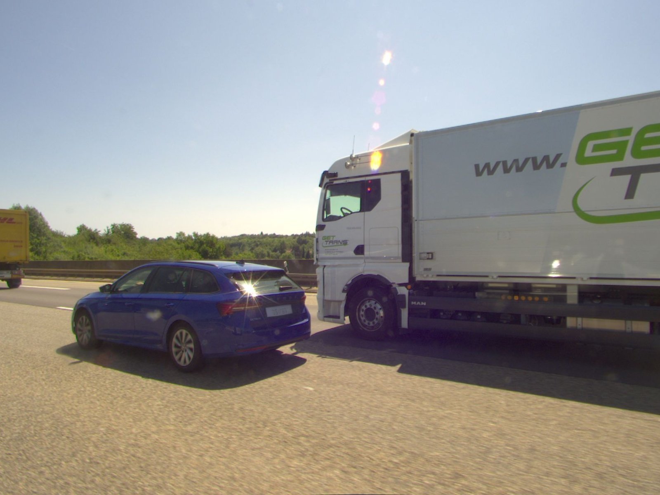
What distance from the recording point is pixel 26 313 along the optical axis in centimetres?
1189

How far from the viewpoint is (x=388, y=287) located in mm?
7838

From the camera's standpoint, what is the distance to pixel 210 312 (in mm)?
5263

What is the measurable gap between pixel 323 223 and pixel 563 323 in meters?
4.67

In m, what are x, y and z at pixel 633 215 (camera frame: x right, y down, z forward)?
(4.07, -0.41, 5.18)

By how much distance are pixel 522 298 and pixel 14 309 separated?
1415cm

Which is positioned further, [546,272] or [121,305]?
[121,305]

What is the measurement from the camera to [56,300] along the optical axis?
15534 millimetres

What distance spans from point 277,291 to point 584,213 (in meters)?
4.42

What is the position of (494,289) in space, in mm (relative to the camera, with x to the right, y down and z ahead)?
(2750, 677, 6579)

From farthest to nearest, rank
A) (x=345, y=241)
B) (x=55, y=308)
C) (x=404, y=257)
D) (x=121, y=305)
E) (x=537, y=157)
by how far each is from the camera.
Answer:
(x=55, y=308) > (x=345, y=241) > (x=404, y=257) > (x=121, y=305) > (x=537, y=157)

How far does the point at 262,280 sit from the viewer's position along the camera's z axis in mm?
5421

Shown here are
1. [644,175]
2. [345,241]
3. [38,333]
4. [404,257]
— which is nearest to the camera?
[644,175]

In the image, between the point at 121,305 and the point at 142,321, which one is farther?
the point at 121,305

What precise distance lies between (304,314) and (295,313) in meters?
0.20

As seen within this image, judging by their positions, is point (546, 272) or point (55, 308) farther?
point (55, 308)

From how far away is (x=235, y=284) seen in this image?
5.33m

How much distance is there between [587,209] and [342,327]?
5248 mm

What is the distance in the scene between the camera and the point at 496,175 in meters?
6.26

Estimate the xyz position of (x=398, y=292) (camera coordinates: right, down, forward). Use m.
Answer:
(1.31, 0.83, 7.67)

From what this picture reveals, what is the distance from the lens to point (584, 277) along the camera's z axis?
5466 millimetres

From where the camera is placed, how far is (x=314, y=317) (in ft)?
19.4

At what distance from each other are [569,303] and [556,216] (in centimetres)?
135
